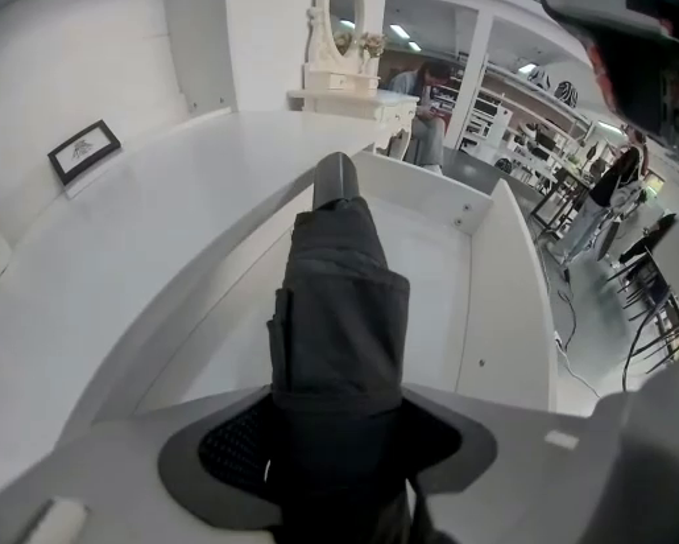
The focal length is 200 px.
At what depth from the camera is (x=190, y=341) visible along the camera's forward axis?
0.604 ft

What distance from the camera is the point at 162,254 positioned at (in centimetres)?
9.0

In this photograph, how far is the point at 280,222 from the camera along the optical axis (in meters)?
0.276

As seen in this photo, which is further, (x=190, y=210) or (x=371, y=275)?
(x=190, y=210)

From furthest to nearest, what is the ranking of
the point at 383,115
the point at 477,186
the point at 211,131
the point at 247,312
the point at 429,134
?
the point at 477,186 > the point at 429,134 > the point at 383,115 > the point at 211,131 > the point at 247,312

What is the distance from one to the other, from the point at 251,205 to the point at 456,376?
0.830 feet

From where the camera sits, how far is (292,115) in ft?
1.079

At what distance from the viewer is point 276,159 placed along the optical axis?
0.173 meters

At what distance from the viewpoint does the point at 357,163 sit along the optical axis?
35.1cm

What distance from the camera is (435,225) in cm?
34.6

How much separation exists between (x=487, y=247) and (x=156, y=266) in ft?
1.191

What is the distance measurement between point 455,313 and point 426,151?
189.8cm

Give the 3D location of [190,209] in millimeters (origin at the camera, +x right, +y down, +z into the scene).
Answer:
(-104, -46, 117)

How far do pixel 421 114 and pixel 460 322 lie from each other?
1.981 metres

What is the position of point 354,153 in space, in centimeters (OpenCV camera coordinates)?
(1.9, -14.7, 23.0)

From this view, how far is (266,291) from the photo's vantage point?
0.235 meters

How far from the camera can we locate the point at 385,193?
0.367 meters

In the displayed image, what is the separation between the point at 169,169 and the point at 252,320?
19.7cm

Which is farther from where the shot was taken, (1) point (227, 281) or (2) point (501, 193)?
(2) point (501, 193)

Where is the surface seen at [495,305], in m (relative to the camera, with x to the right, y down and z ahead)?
(0.166, 0.033, 0.180)

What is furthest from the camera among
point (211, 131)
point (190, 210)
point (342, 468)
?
point (211, 131)

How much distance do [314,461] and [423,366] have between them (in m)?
0.162
